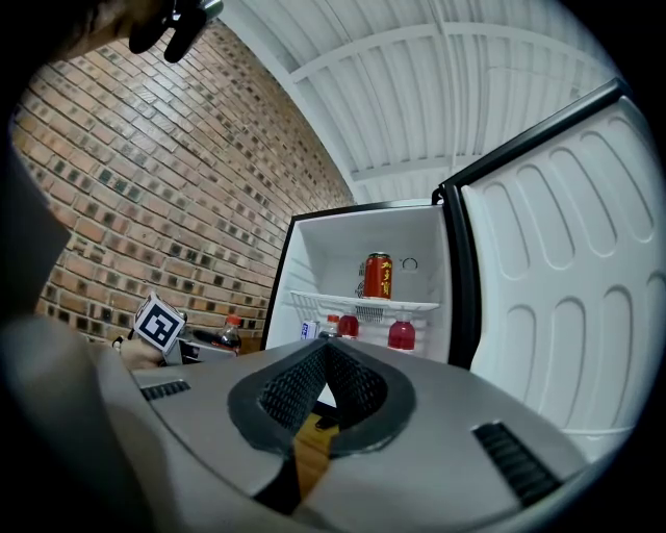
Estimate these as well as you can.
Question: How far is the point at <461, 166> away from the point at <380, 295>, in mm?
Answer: 2009 mm.

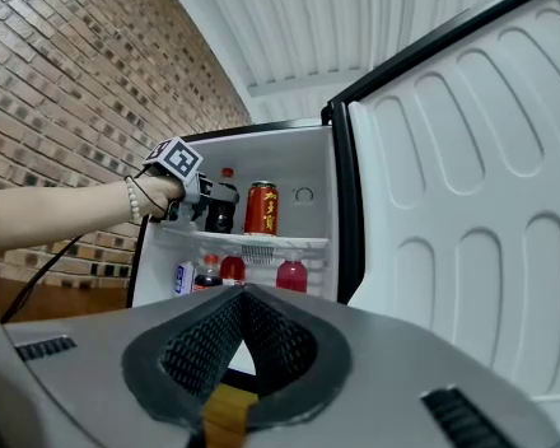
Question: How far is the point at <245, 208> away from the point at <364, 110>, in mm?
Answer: 397 mm.

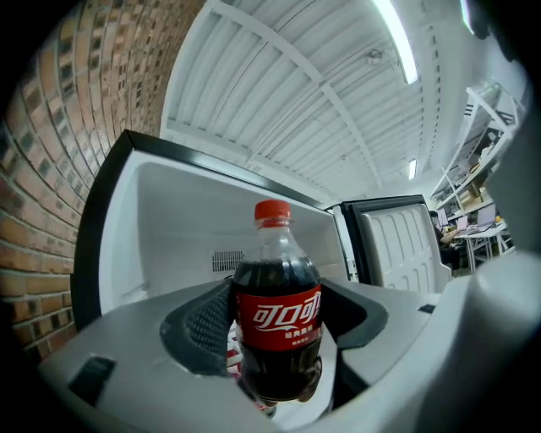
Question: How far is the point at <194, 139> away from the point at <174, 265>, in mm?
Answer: 1772 mm.

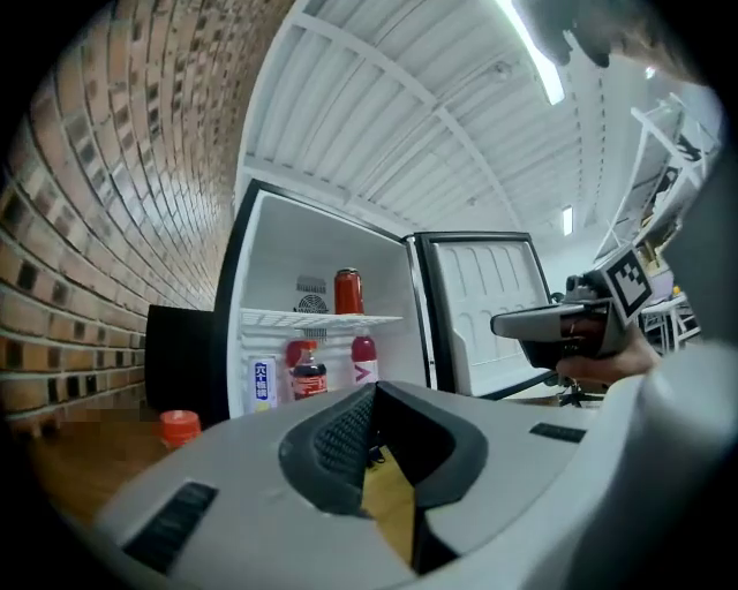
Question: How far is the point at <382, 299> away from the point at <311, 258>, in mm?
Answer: 231 mm.

